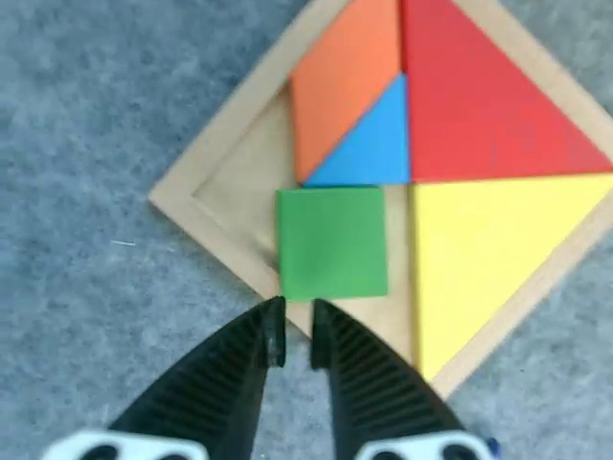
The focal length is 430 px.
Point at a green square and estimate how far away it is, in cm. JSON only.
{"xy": [331, 242], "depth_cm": 14.2}
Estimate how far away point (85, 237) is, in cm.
14.9
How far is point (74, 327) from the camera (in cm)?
15.2
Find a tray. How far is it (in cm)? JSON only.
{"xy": [175, 205], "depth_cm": 14.1}
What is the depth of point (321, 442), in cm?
16.1
